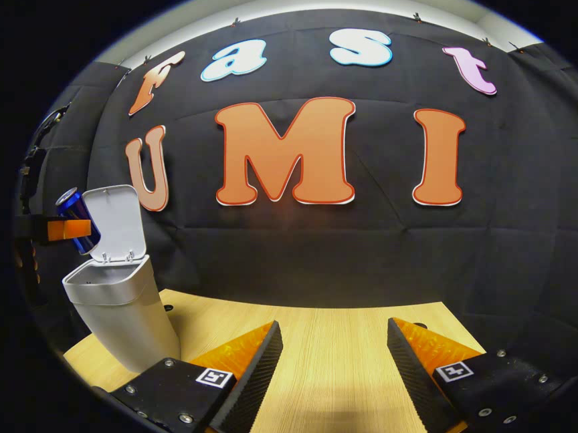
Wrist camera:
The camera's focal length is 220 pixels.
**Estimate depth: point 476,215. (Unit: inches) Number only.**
17.5

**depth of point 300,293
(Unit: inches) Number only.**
24.0

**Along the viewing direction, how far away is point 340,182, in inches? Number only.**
19.6

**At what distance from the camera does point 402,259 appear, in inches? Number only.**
20.6

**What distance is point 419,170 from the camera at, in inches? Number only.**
18.1

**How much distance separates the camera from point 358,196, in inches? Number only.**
19.8

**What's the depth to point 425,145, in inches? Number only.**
17.4

